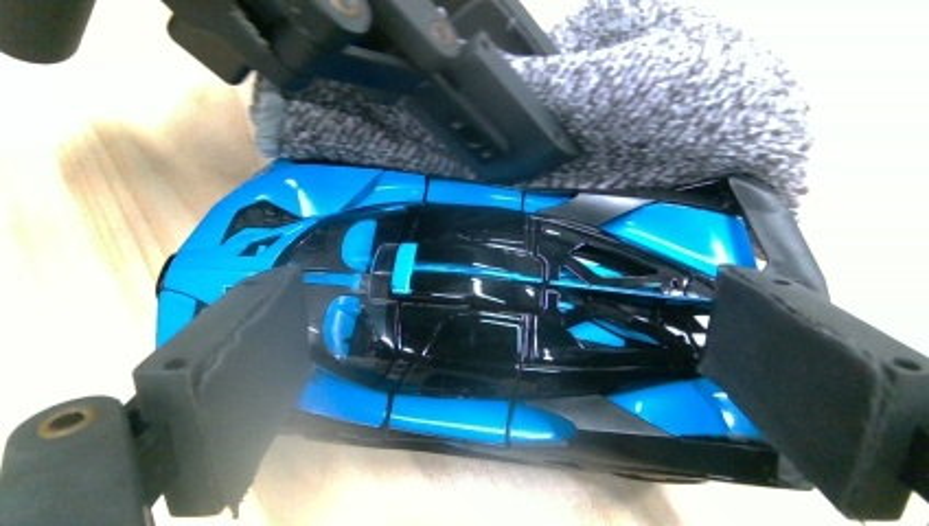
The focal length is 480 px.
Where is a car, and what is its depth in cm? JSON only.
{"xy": [511, 301], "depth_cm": 9.3}
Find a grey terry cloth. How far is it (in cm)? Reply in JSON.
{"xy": [675, 101], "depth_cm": 10.6}
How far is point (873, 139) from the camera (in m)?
0.163
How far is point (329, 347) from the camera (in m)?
0.100
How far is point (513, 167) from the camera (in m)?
0.114
